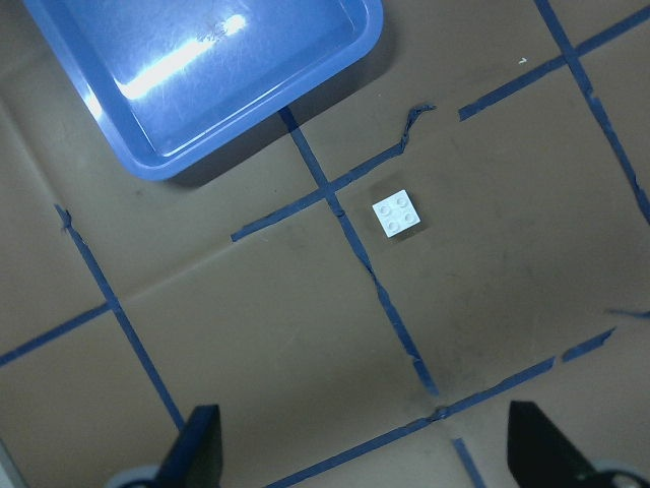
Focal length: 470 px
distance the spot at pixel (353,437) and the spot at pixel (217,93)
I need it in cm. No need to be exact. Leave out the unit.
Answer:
35
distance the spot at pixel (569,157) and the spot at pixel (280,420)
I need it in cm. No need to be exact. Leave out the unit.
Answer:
36
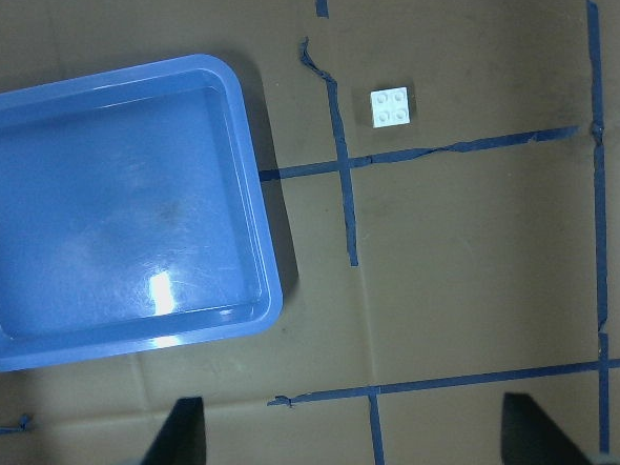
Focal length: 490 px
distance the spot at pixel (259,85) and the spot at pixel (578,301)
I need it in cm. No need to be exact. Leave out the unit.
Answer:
37
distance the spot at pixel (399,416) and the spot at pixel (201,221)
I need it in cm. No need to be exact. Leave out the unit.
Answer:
29
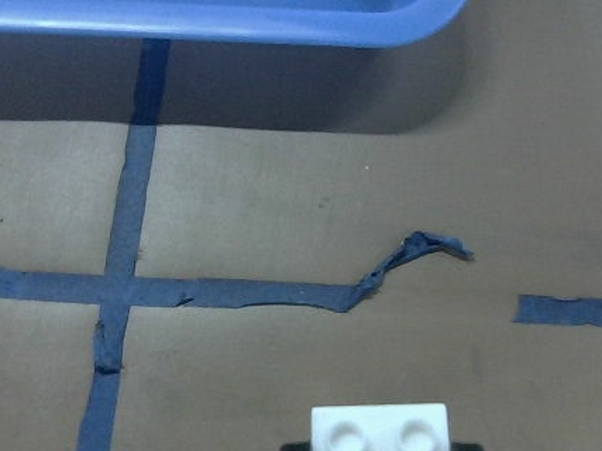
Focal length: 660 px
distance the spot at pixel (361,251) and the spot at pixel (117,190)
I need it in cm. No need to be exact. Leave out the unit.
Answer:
9
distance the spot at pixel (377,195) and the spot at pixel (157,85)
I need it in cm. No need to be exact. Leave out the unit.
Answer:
9
